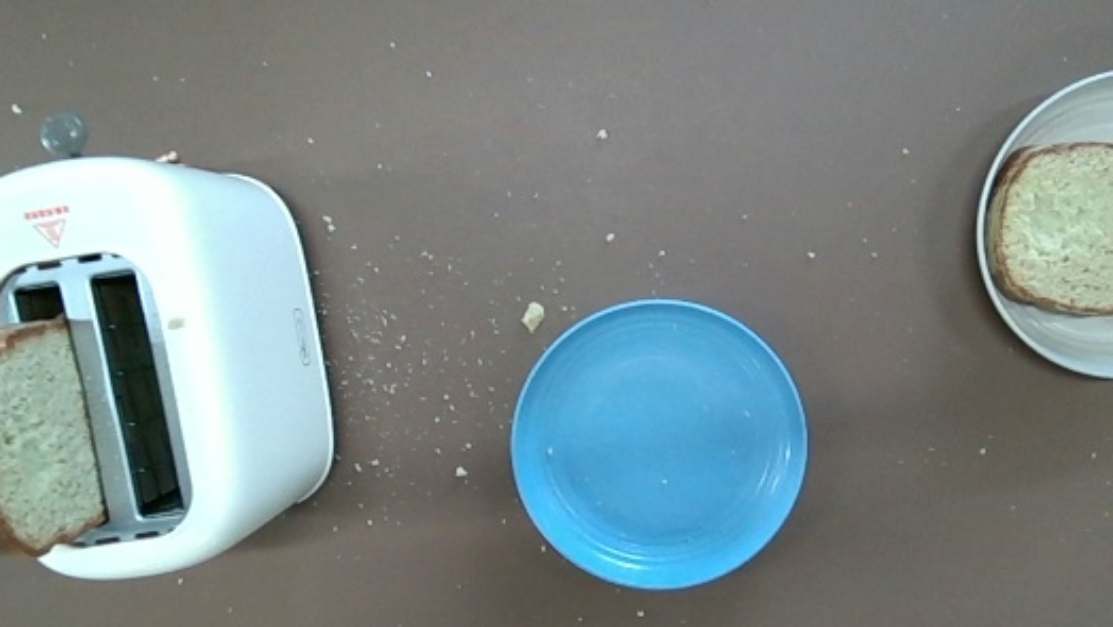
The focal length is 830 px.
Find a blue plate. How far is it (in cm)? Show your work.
Position in the image: (659, 443)
Edges: (510, 445), (808, 445)
Span in pixels = 808 - 510 = 298 px
True span ≈ 19.9 cm
Depth = focal length * true span / span in pixels = 830 * 19.9 / 298 = 55.4 cm
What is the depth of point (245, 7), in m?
0.557
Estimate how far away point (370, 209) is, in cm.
56.8
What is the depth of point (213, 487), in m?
0.424
